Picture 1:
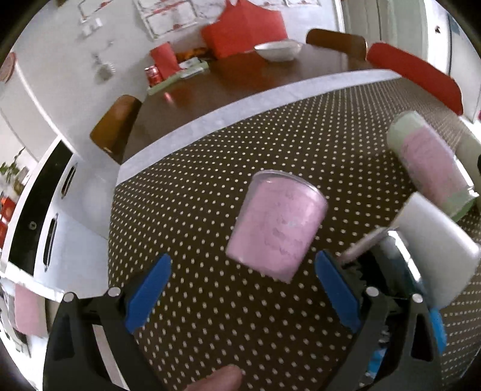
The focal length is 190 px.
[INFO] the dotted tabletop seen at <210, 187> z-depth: 0.230 m
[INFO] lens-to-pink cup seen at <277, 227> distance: 0.120 m
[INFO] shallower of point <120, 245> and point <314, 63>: point <120, 245>
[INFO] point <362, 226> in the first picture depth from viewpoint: 0.153 m
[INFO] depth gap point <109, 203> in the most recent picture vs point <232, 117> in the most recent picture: 0.806 m
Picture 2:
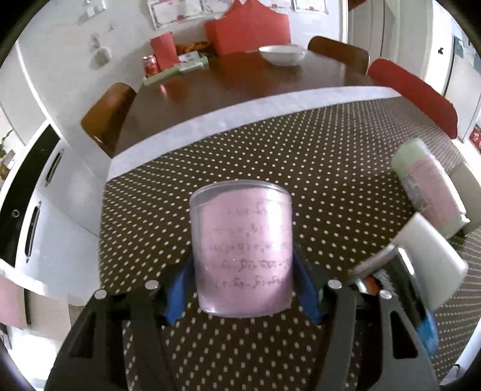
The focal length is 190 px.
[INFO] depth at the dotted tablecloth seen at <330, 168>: 0.222 m
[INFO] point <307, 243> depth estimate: 0.175 m
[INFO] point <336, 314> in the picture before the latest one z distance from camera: 0.119 m
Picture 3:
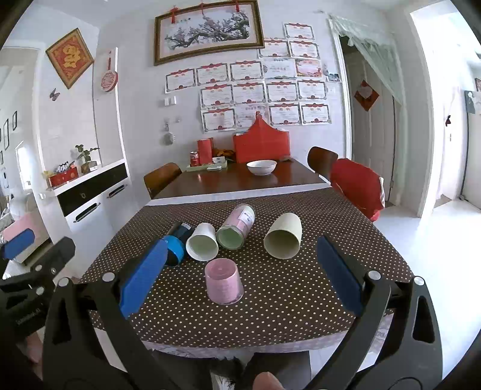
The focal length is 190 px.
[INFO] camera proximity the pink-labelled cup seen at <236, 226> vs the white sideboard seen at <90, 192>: the pink-labelled cup
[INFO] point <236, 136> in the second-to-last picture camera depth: 0.280 m
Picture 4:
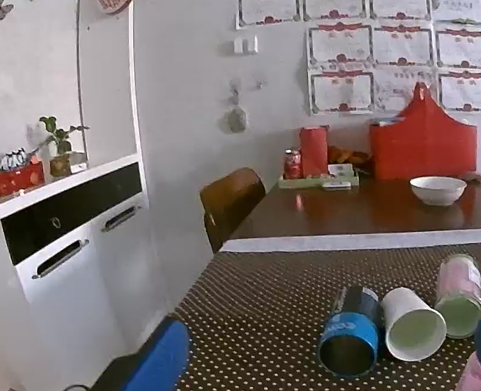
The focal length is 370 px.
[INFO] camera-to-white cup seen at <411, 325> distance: 0.377 m
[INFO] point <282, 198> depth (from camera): 1.190 m
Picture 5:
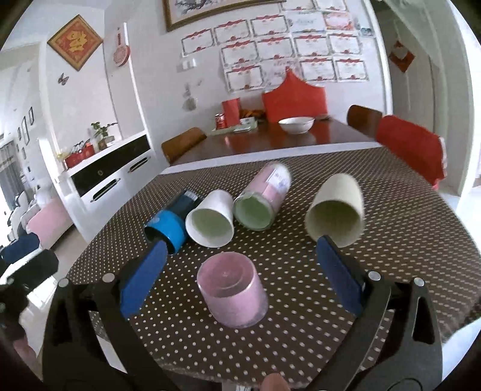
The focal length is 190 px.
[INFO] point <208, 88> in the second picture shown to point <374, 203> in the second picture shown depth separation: 0.237 m
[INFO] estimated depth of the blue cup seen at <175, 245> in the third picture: 0.383 m
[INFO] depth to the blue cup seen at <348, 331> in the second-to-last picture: 0.359 m
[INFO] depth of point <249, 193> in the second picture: 0.088 m
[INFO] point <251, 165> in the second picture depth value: 0.241 m
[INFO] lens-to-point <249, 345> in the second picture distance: 0.128 m
